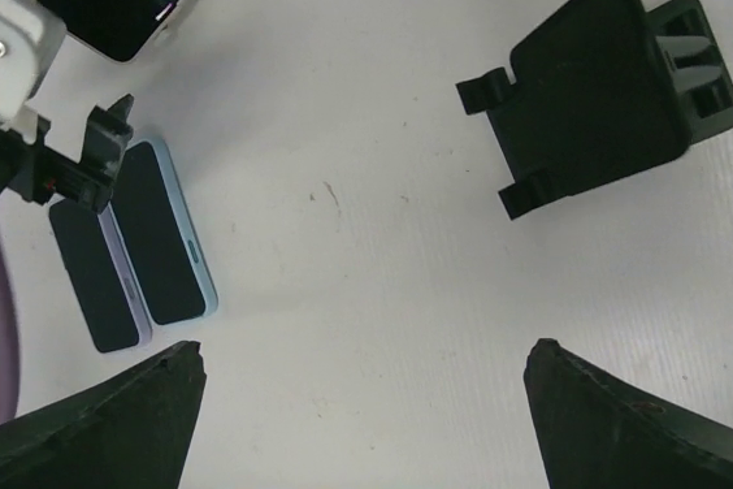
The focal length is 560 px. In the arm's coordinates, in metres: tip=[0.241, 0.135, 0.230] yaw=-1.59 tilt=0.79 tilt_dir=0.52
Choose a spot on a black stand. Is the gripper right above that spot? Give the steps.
Black stand: at (620, 94)
Spot straight below the gripper: (534, 238)
Error right in the picture ≈ 0.049 m
Error up in the picture ≈ 0.071 m
Picture right, in the arm's axes = (cos(yaw), sin(yaw)) = (cos(-1.59), sin(-1.59)) = (-0.019, -1.000)
Picture up, in the arm's axes = (-sin(yaw), cos(yaw)) = (1.000, -0.019)
Move = error right × picture right + error up × picture up = 0.049 × (-0.019, -1.000) + 0.071 × (1.000, -0.019) = (0.070, -0.050) m
Target = tip + move = (0.241, 0.135) + (0.070, -0.050) = (0.311, 0.085) m
Distance to move = √(0.070² + (-0.050)²) = 0.086 m
Lined up (within 0.02 m)? 0.086 ≥ 0.02, so no
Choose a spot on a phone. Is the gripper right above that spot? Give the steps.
Phone: at (146, 204)
Spot straight below the gripper: (534, 238)
Error right in the picture ≈ -0.309 m
Error up in the picture ≈ 0.008 m
Picture right, in the arm's axes = (cos(yaw), sin(yaw)) = (cos(-1.59), sin(-1.59)) = (-0.019, -1.000)
Picture up, in the arm's axes = (-sin(yaw), cos(yaw)) = (1.000, -0.019)
Move = error right × picture right + error up × picture up = -0.309 × (-0.019, -1.000) + 0.008 × (1.000, -0.019) = (0.014, 0.309) m
Target = tip + move = (0.241, 0.135) + (0.014, 0.309) = (0.255, 0.444) m
Distance to move = √(0.014² + 0.309²) = 0.309 m
Lined up (within 0.02 m)? 0.309 ≥ 0.02, so no
